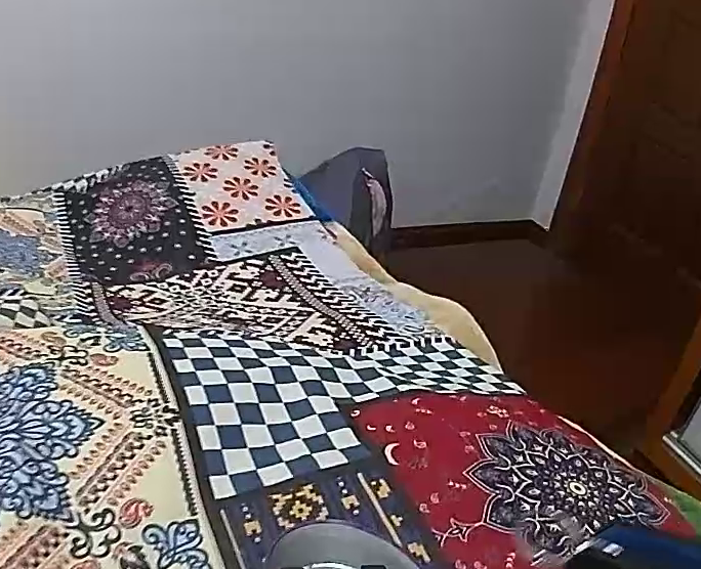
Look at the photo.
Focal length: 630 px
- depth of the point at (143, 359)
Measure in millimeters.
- 345 mm
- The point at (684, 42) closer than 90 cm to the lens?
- no
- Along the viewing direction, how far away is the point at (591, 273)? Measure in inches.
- 81.3 in
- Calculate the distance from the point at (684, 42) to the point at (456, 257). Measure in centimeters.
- 103.7 cm
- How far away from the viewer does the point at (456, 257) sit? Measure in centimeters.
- 205.6 cm
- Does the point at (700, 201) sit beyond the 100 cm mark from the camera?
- yes
